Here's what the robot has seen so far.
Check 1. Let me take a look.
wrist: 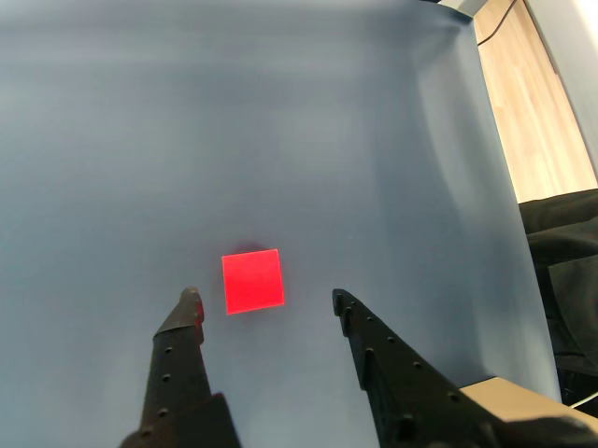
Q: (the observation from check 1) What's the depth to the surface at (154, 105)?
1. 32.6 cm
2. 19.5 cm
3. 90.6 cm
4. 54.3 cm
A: 2.
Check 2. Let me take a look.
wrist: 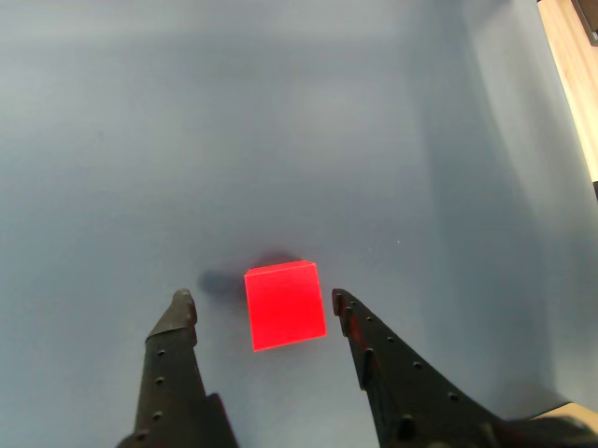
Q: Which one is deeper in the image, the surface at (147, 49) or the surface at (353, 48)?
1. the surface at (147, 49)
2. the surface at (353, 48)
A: 2.
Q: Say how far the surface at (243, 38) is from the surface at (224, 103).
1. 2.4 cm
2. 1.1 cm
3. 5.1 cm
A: 3.
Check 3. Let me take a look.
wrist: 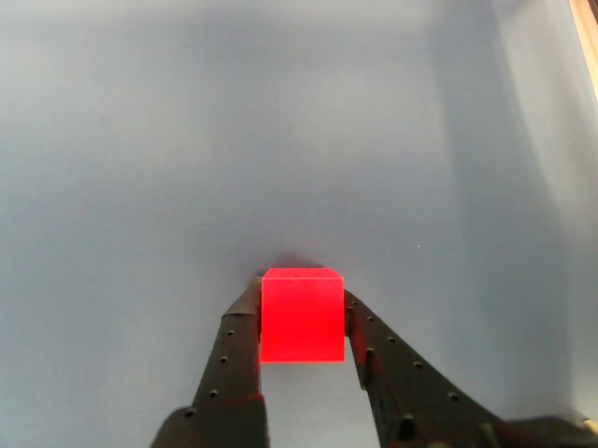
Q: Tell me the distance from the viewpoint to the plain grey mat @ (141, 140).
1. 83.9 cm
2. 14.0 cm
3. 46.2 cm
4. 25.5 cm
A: 2.
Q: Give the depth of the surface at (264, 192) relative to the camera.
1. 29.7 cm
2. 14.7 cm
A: 2.
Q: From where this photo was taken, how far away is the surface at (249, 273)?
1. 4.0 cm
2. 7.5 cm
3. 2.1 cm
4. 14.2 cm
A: 4.
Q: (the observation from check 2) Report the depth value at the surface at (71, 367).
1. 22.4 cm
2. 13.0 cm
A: 2.
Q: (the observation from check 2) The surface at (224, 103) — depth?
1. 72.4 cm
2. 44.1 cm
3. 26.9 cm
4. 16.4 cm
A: 4.
